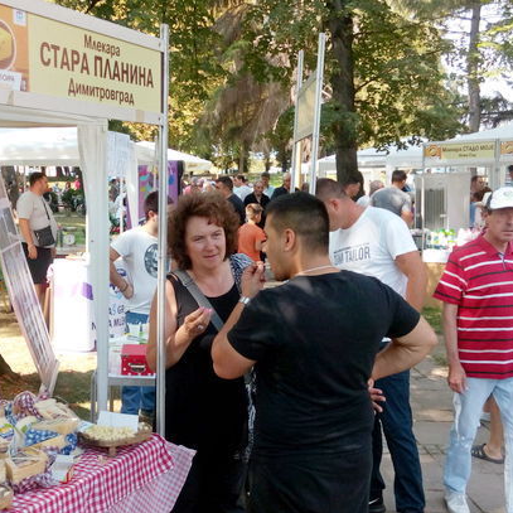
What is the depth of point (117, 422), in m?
3.070
